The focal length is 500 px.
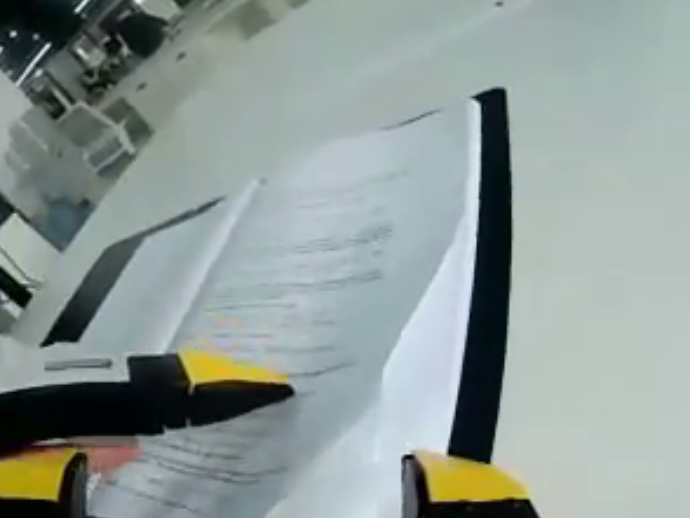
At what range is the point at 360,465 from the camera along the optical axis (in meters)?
0.156

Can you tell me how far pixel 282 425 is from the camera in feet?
0.632

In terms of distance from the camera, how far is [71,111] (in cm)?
293.1

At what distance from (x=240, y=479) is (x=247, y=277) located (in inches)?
5.37

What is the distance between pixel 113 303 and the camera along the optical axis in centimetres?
42.0

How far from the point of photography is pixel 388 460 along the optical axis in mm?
153

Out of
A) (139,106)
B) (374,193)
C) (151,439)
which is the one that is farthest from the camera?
(139,106)

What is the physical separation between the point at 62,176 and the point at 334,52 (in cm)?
358.3

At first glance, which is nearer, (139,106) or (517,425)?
(517,425)

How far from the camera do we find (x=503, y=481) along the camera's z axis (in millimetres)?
91

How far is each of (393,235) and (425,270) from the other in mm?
37

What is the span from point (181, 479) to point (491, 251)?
0.169 meters

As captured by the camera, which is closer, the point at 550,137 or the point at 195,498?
the point at 195,498

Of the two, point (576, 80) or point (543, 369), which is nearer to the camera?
point (543, 369)

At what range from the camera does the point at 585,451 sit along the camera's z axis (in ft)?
0.432

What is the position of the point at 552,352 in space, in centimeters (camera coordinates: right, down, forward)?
(7.5, 3.2, 16.3)

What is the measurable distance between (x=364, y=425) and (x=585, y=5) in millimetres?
330

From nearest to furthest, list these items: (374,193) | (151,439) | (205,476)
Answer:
(205,476)
(151,439)
(374,193)

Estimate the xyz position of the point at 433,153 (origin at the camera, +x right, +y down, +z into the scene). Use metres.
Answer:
(0.053, -0.060, 0.282)

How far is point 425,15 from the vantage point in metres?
0.482

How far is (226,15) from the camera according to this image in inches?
100.76

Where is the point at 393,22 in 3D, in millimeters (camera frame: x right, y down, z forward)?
(66, -270, 527)

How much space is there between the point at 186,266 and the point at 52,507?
0.993 feet
